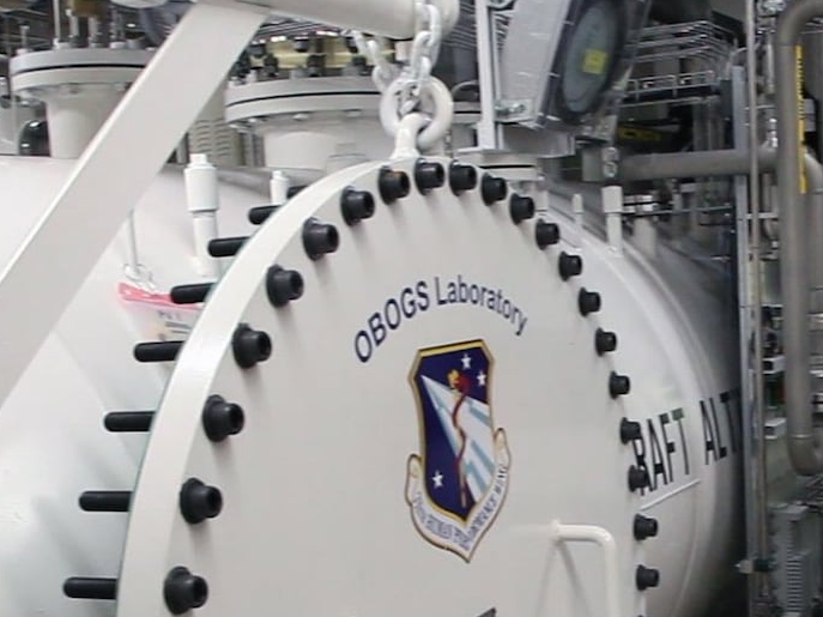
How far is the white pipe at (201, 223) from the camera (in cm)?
173.2
